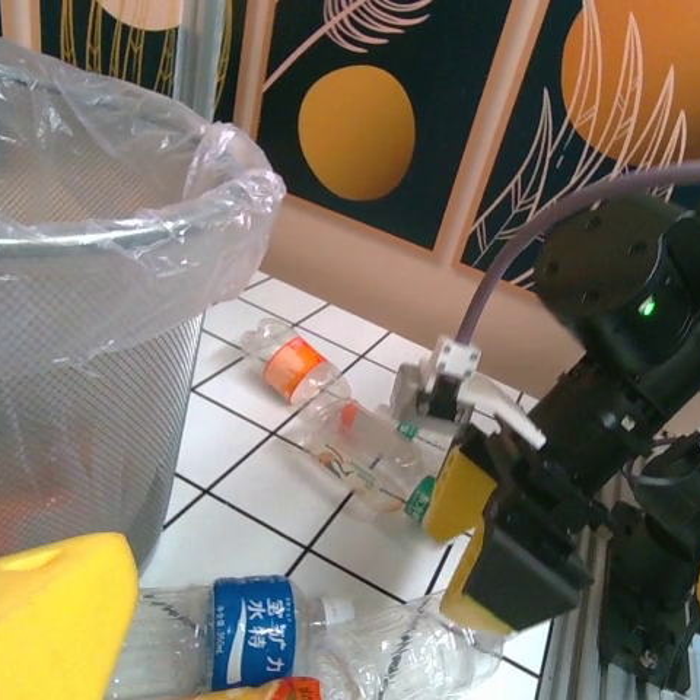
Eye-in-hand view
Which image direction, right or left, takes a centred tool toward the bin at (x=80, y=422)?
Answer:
left
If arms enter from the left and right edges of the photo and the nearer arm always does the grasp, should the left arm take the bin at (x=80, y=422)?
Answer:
yes
